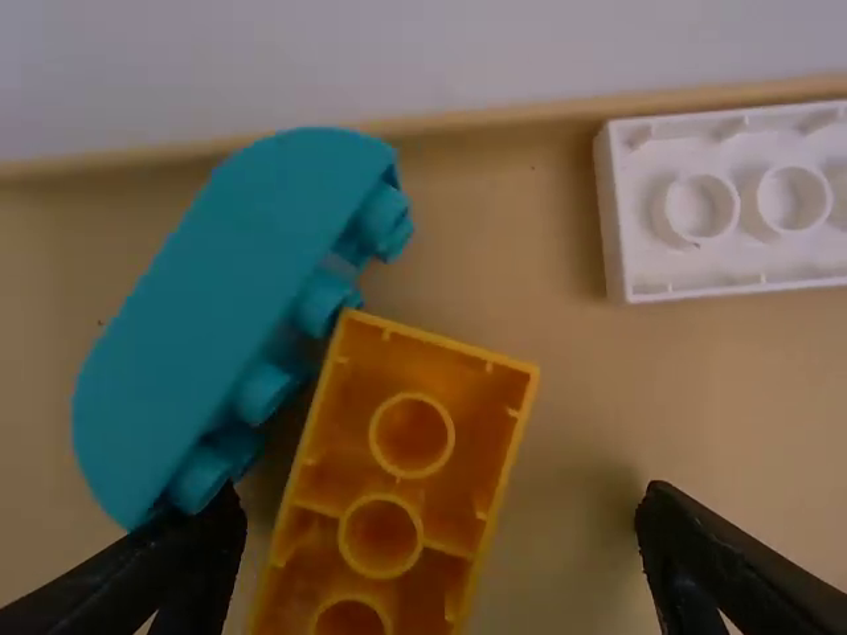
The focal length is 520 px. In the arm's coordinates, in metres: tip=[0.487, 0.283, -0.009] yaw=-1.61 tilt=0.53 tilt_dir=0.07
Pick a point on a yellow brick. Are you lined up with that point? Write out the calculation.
Yellow brick: at (450, 384)
Spot straight below the gripper: (437, 509)
Offset right in the picture: about 0.003 m
Offset up in the picture: about 0.024 m
Picture right, in the arm's axes = (cos(yaw), sin(yaw)) = (cos(-1.61), sin(-1.61)) = (-0.039, -0.999)
Picture up, in the arm's axes = (-sin(yaw), cos(yaw)) = (0.999, -0.039)
Move = offset right * picture right + offset up * picture up = 0.003 * (-0.039, -0.999) + 0.024 * (0.999, -0.039) = (0.024, -0.004) m
Goal = tip + move = (0.487, 0.283) + (0.024, -0.004) = (0.511, 0.279) m
Length of the move = sqrt(0.024^2 + (-0.004)^2) = 0.024 m
Lined up (within 0.02 m)? 0.024 >= 0.02, so no
